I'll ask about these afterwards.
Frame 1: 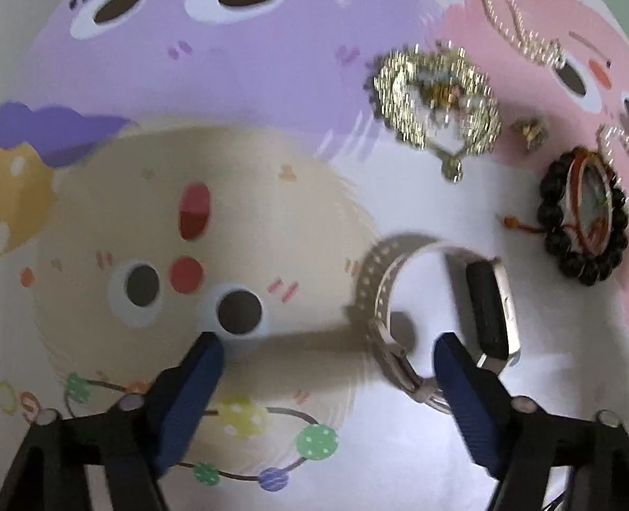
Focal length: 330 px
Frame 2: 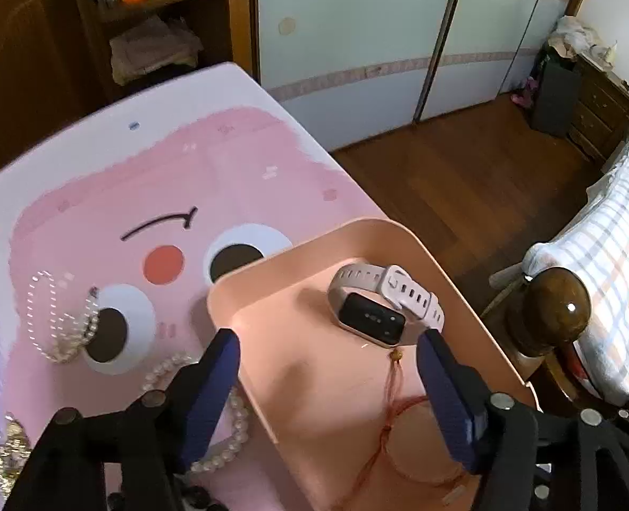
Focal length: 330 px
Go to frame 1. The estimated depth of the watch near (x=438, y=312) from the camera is 13.4cm.
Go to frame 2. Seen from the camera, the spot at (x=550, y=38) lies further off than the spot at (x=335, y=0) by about 61.4cm.
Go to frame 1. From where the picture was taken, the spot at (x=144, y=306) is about 12.5cm away.
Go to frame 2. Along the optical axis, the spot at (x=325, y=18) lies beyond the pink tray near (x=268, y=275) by 52.7cm.
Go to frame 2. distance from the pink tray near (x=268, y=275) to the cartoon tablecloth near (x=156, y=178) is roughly 16.4cm
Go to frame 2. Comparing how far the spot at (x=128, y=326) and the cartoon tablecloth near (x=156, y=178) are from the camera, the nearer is the spot at (x=128, y=326).
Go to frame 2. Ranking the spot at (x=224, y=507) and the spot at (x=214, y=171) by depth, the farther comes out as the spot at (x=214, y=171).
